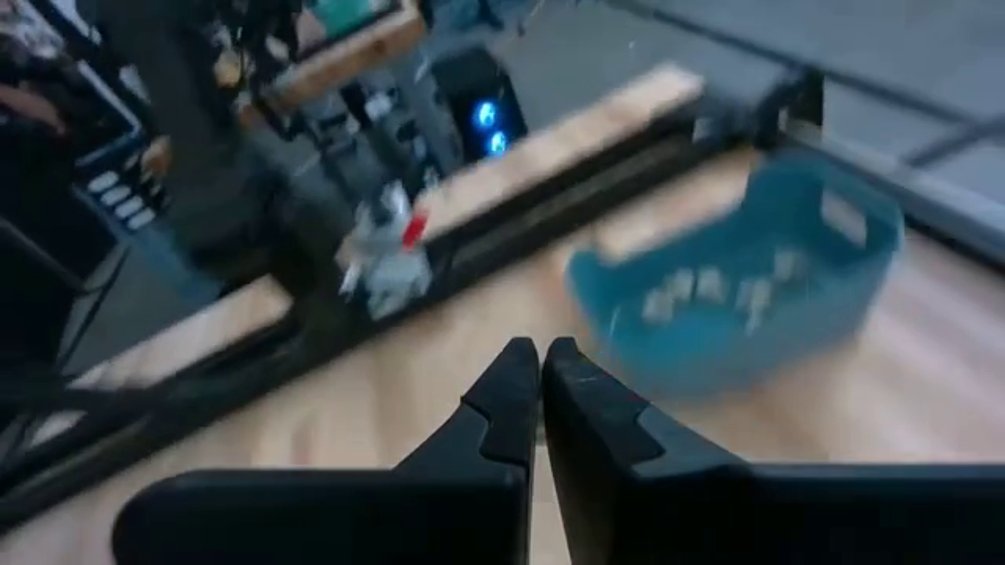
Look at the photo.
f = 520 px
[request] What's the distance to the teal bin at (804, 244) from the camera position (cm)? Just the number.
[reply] 31
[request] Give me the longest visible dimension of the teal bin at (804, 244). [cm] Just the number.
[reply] 16
